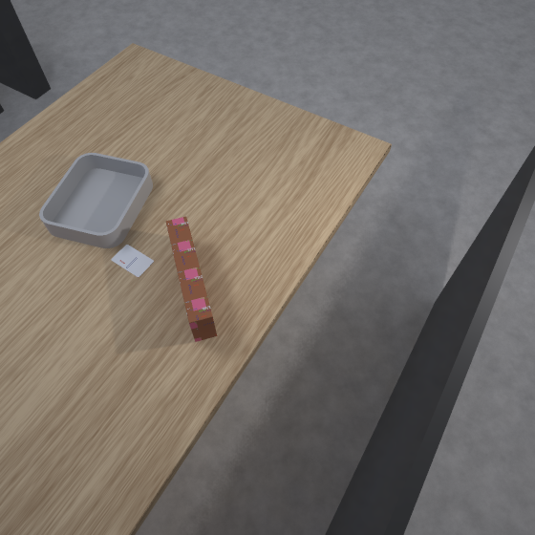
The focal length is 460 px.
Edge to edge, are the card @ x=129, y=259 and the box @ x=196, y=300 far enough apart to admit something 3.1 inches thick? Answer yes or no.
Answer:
No
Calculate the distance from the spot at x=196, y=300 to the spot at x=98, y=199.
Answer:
17.7 inches
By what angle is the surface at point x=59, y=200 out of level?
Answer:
89°
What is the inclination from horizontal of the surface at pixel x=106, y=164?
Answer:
89°
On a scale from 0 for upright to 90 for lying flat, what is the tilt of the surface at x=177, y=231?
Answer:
90°
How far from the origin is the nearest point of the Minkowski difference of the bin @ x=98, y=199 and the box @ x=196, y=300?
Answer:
4.6 inches
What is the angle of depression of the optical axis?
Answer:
57°
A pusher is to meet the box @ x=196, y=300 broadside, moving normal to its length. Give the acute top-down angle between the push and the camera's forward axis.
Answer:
73°
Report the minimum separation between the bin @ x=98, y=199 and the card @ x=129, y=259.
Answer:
0.5 inches
